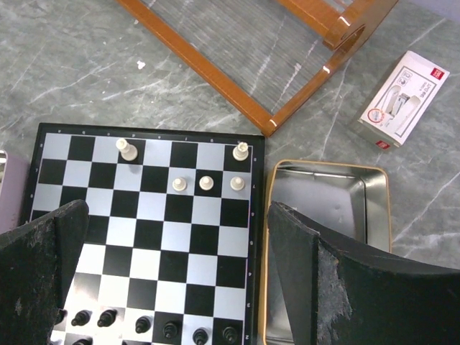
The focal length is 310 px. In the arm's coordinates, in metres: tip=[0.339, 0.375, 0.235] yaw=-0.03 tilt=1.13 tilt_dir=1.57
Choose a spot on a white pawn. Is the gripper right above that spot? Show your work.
White pawn: at (126, 149)
Going straight down, the gripper lands at: (196, 234)
Offset right in the image ≈ -0.075 m
Offset up in the image ≈ 0.091 m
Image right, in the arm's axes = (cos(yaw), sin(yaw)) = (cos(-0.03), sin(-0.03)) = (1.000, -0.030)
Image up, in the arm's axes = (-sin(yaw), cos(yaw)) = (0.030, 1.000)
Move = offset right · image right + offset up · image up = -0.075 · (1.000, -0.030) + 0.091 · (0.030, 1.000) = (-0.072, 0.093) m
New position = tip + move = (0.339, 0.375) + (-0.072, 0.093) = (0.267, 0.468) m
Length of the move = √((-0.072)² + 0.093²) = 0.118 m
Lined up (within 0.02 m)? 0.118 ≥ 0.02, so no
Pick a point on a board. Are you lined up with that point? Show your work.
Board: at (169, 262)
Going straight down, the gripper lands at: (196, 234)
Offset right in the image ≈ -0.031 m
Offset up in the image ≈ -0.031 m
Image right, in the arm's axes = (cos(yaw), sin(yaw)) = (cos(-0.03), sin(-0.03)) = (1.000, -0.030)
Image up, in the arm's axes = (-sin(yaw), cos(yaw)) = (0.030, 1.000)
Move = offset right · image right + offset up · image up = -0.031 · (1.000, -0.030) + (-0.031) · (0.030, 1.000) = (-0.032, -0.030) m
New position = tip + move = (0.339, 0.375) + (-0.032, -0.030) = (0.307, 0.345) m
Length of the move = √((-0.032)² + (-0.030)²) = 0.044 m
Lined up (within 0.02 m)? 0.044 ≥ 0.02, so no
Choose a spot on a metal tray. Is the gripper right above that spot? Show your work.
Metal tray: at (336, 193)
Going straight down, the gripper lands at: (196, 234)
Offset right in the image ≈ 0.163 m
Offset up in the image ≈ 0.046 m
Image right, in the arm's axes = (cos(yaw), sin(yaw)) = (cos(-0.03), sin(-0.03)) = (1.000, -0.030)
Image up, in the arm's axes = (-sin(yaw), cos(yaw)) = (0.030, 1.000)
Move = offset right · image right + offset up · image up = 0.163 · (1.000, -0.030) + 0.046 · (0.030, 1.000) = (0.164, 0.041) m
New position = tip + move = (0.339, 0.375) + (0.164, 0.041) = (0.503, 0.416) m
Length of the move = √(0.164² + 0.041²) = 0.169 m
Lined up (within 0.02 m)? 0.169 ≥ 0.02, so no
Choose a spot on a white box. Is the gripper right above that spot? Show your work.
White box: at (389, 118)
Going straight down, the gripper lands at: (196, 234)
Offset right in the image ≈ 0.217 m
Offset up in the image ≈ 0.123 m
Image right, in the arm's axes = (cos(yaw), sin(yaw)) = (cos(-0.03), sin(-0.03)) = (1.000, -0.030)
Image up, in the arm's axes = (-sin(yaw), cos(yaw)) = (0.030, 1.000)
Move = offset right · image right + offset up · image up = 0.217 · (1.000, -0.030) + 0.123 · (0.030, 1.000) = (0.221, 0.116) m
New position = tip + move = (0.339, 0.375) + (0.221, 0.116) = (0.560, 0.491) m
Length of the move = √(0.221² + 0.116²) = 0.250 m
Lined up (within 0.02 m)? 0.250 ≥ 0.02, so no
